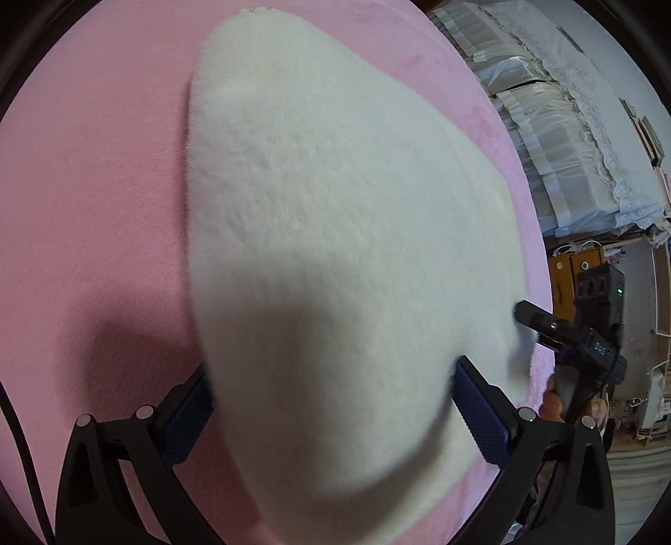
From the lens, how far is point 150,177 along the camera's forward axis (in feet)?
0.402

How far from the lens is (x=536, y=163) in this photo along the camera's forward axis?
71.6cm

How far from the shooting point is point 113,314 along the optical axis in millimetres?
103

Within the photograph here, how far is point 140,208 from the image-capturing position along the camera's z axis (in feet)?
0.389

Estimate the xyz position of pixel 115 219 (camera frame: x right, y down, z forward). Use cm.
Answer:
(-13.0, -3.9, 11.0)

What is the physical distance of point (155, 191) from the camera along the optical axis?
0.124 meters

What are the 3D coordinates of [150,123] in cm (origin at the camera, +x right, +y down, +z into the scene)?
(-13.0, -11.5, 12.3)

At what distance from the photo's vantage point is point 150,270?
0.117 meters

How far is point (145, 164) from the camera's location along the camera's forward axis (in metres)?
0.121

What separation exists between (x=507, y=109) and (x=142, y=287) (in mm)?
1268

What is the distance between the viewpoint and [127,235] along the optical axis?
114 millimetres

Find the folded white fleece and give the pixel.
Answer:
[336,235]

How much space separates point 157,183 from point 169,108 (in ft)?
0.228
